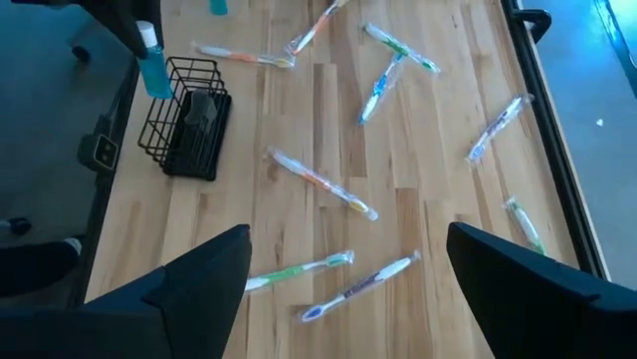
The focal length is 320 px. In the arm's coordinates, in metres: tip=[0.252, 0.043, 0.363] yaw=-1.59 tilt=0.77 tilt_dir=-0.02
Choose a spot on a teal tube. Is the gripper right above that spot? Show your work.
Teal tube: pixel (154, 69)
Going straight down, the gripper lands at: (331, 298)
Gap right in the image: about -0.215 m
Gap up in the image: about 0.243 m
Image right, in the arm's axes = (cos(yaw), sin(yaw)) = (cos(-1.59), sin(-1.59)) = (-0.019, -1.000)
Image up, in the arm's axes = (-sin(yaw), cos(yaw)) = (1.000, -0.019)
Move = gap right * image right + gap up * image up = -0.215 * (-0.019, -1.000) + 0.243 * (1.000, -0.019) = (0.247, 0.210) m
New position = tip + move = (0.252, 0.043) + (0.247, 0.210) = (0.499, 0.253) m
Distance to move = sqrt(0.247^2 + 0.210^2) = 0.324 m
Lined up (within 0.02 m)? 0.324 >= 0.02, so no
